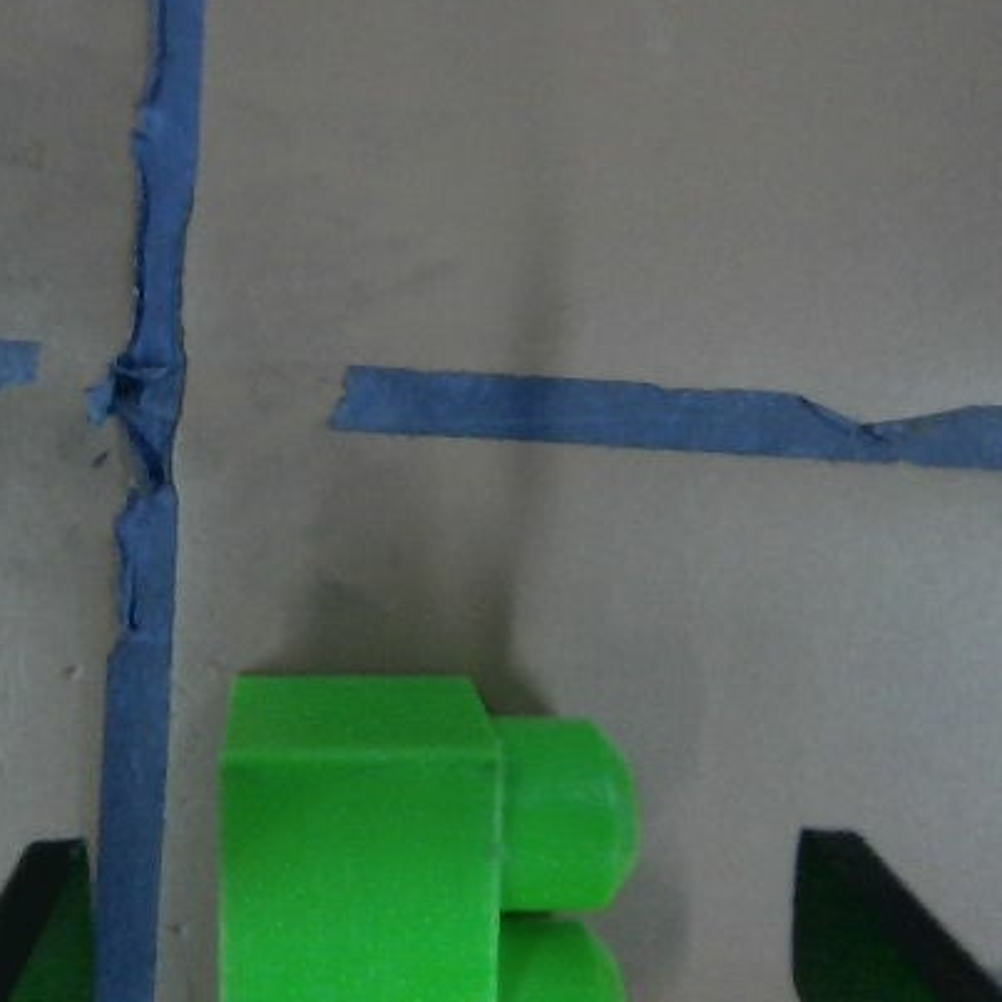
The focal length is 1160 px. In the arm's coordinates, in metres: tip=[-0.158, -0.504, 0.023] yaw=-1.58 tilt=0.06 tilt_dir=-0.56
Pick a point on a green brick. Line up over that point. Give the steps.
Green brick: pixel (381, 854)
Going straight down, the gripper lands at: (435, 861)
Offset right in the picture ≈ -0.008 m
Offset up in the picture ≈ 0.004 m
Picture right, in the arm's axes = (cos(yaw), sin(yaw)) = (cos(-1.58), sin(-1.58)) = (-0.009, -1.000)
Picture up, in the arm's axes = (-sin(yaw), cos(yaw)) = (1.000, -0.009)
Move = offset right × picture right + offset up × picture up = -0.008 × (-0.009, -1.000) + 0.004 × (1.000, -0.009) = (0.004, 0.008) m
Target = tip + move = (-0.158, -0.504) + (0.004, 0.008) = (-0.154, -0.496) m
Distance to move = √(0.004² + 0.008²) = 0.009 m
Lined up already (within 0.02 m)? 0.009 < 0.02, so yes
